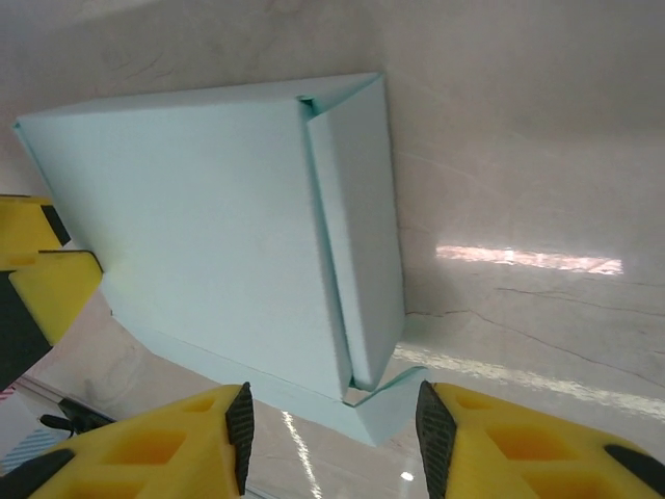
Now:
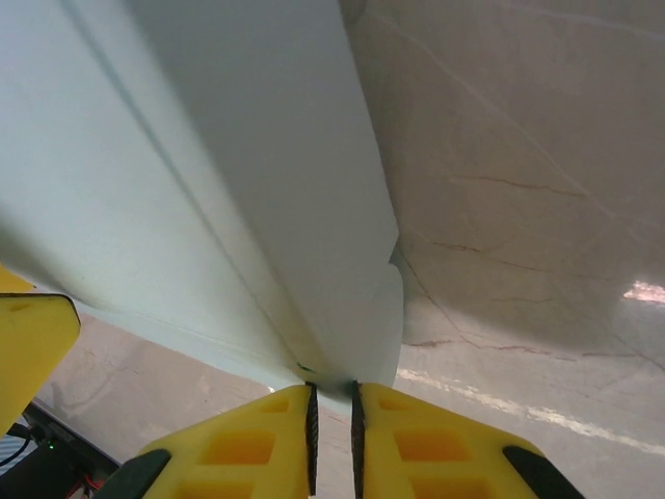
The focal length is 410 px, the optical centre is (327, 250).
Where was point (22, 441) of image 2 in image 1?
[67, 433]
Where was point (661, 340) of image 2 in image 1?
[475, 301]
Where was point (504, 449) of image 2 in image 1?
on the gripper
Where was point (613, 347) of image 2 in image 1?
[457, 307]
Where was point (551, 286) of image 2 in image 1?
[422, 277]
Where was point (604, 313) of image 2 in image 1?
[449, 289]
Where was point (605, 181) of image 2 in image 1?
[434, 225]
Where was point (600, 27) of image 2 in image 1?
[416, 159]
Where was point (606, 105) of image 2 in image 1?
[426, 191]
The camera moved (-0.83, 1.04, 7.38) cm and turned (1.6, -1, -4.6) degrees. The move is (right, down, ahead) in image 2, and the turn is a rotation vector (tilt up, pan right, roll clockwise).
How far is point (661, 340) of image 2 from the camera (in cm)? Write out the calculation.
In image 1: (475, 301)
Lens distortion: small
With the camera's turn undone = (475, 301) rotated by (-1.6, 1, 4.6) degrees = (479, 325)
Disparity in x = 479 − 661 = -182 px
Pixels from centre = 479 − 327 = 152 px
Depth = (focal length × move right − pixels from centre × move ahead) ÷ disparity = (410 × (-0.83) − 152 × 7.38) ÷ (-182) = (-340.3 − 1121.76) ÷ (-182) = -1462.06 ÷ (-182) = 8.0 cm
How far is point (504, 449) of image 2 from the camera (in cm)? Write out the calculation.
In image 1: it moves with the camera, so can't triangulate
Depth by eye ≈ 6.1 cm
